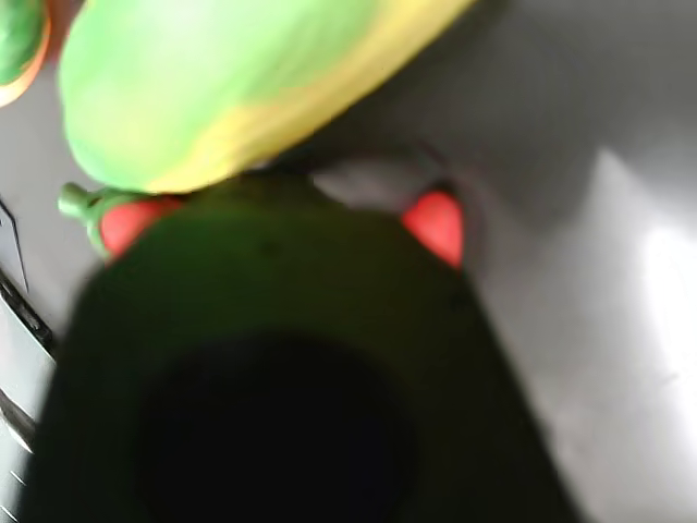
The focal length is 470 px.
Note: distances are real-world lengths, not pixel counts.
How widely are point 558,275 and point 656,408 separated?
60 mm

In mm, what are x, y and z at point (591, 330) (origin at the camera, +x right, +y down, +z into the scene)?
(62, 16, 100)

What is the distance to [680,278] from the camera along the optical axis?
0.255ft

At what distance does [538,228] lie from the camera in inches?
3.55

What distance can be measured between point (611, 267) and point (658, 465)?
0.097 meters

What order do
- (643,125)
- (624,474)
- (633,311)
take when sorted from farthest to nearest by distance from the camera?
(624,474) > (633,311) > (643,125)

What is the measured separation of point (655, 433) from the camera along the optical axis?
110 millimetres

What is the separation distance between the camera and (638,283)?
85 millimetres

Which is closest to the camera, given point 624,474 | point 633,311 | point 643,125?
point 643,125

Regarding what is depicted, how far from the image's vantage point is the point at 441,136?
8.8cm

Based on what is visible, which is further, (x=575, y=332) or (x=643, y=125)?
(x=575, y=332)

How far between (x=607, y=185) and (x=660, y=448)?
10.3cm

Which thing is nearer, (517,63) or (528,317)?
(517,63)

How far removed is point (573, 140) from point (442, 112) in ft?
0.084

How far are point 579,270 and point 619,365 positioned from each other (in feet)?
0.113

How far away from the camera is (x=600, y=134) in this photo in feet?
0.229

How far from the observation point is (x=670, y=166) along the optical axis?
2.57 inches

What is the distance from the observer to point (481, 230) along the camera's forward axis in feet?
0.321

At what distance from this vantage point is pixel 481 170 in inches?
3.48

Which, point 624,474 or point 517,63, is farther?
point 624,474

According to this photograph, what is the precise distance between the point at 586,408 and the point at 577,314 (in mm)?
41

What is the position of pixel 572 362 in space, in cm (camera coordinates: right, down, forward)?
(6.2, 2.6, 11.0)

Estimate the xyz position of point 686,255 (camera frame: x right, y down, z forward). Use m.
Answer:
(0.072, -0.002, 0.074)
